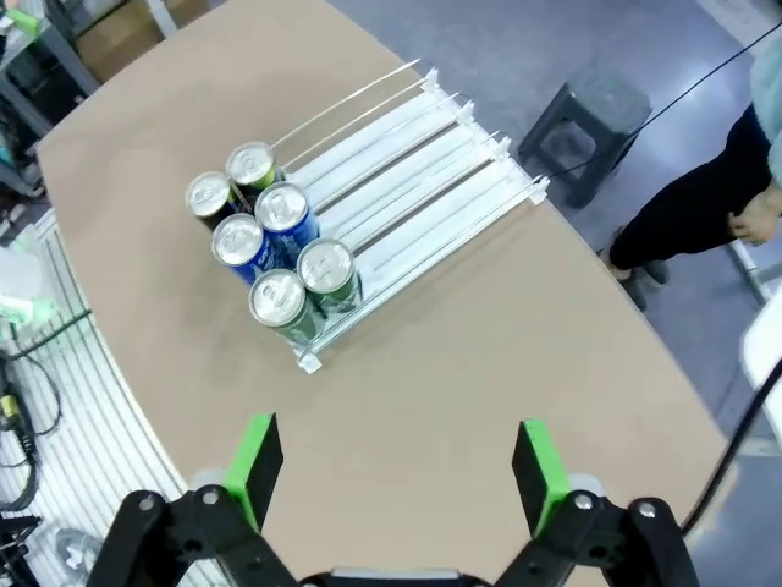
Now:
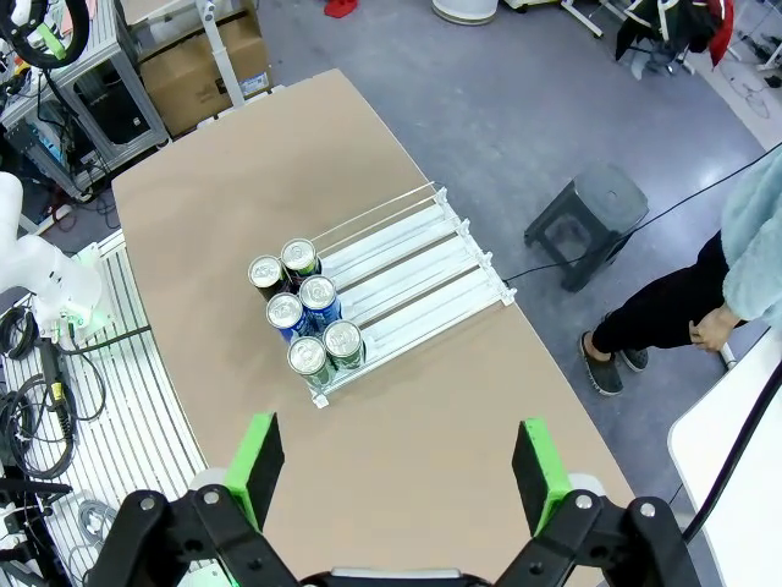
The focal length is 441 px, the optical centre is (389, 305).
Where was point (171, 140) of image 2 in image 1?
hidden
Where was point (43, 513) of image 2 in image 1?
[21, 550]
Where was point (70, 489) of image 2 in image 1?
[42, 520]
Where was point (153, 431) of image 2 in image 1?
[118, 434]
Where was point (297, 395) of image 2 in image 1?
[278, 359]
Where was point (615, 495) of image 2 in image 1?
[699, 430]
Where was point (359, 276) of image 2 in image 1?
[341, 190]
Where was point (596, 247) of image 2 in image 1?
[603, 151]
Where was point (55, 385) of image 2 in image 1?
[5, 399]
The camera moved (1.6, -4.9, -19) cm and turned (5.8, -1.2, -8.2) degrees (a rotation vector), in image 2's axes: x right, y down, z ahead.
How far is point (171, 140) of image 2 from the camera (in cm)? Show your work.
Match in image 1: hidden, so can't triangulate
Depth ≈ 189.3 cm
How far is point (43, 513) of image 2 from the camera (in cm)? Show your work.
Match in image 1: (21, 550)
Lens distortion: too large to triangulate
Depth ≈ 68.1 cm
